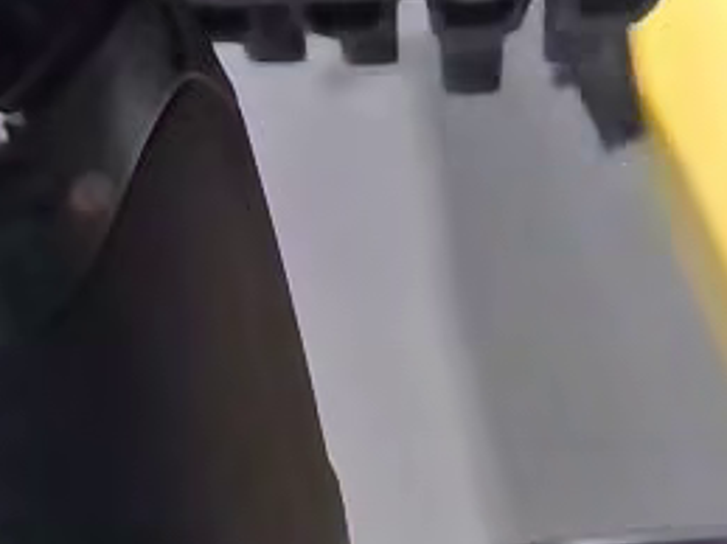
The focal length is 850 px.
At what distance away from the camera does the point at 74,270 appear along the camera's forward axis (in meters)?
0.058

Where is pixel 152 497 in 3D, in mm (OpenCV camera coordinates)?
(-15, 16, 64)

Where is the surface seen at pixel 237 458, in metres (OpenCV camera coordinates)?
(-0.010, 0.015, 0.072)

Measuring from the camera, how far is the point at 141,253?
63 mm

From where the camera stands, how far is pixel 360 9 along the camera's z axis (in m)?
0.112

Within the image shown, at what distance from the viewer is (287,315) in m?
0.086

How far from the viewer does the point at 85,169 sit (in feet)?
0.190

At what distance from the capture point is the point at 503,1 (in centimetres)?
10.2

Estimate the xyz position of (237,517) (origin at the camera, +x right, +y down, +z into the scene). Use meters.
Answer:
(-0.010, 0.020, 0.072)

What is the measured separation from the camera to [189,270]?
0.221ft

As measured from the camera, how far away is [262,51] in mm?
115

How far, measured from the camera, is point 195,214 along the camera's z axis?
0.069m
